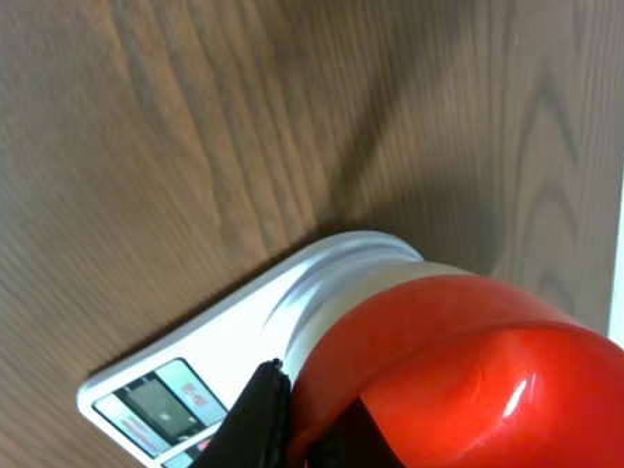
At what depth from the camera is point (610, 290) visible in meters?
0.533

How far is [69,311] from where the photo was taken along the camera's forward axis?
230 millimetres

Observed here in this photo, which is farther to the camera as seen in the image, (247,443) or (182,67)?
(182,67)

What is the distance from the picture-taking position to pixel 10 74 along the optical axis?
17.7cm

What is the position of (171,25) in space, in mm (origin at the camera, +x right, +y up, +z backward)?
(-62, 92, -197)

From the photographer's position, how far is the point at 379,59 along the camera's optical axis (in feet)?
0.835

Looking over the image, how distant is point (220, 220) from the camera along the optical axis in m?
0.250

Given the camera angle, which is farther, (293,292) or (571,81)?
(571,81)

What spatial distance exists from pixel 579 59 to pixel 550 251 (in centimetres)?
17.6

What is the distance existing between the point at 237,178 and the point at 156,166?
0.043 metres

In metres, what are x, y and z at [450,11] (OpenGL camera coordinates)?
(0.080, 0.129, -0.263)

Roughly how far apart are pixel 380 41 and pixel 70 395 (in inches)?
10.33

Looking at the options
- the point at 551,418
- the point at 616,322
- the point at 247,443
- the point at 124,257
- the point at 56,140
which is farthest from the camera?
the point at 616,322

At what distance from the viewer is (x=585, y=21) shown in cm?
32.0

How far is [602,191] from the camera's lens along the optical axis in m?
0.426

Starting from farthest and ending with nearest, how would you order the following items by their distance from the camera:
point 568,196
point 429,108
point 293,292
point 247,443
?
point 568,196 → point 429,108 → point 293,292 → point 247,443

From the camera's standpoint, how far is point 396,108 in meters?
0.275

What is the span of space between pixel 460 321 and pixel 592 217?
1.444 ft

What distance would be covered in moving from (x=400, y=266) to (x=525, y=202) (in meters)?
0.178

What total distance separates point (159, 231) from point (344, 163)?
0.114 metres

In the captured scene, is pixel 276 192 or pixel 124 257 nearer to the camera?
pixel 124 257

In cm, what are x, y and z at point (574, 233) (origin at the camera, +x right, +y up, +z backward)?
(25.0, 0.1, -43.6)

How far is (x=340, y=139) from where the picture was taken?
0.265 metres
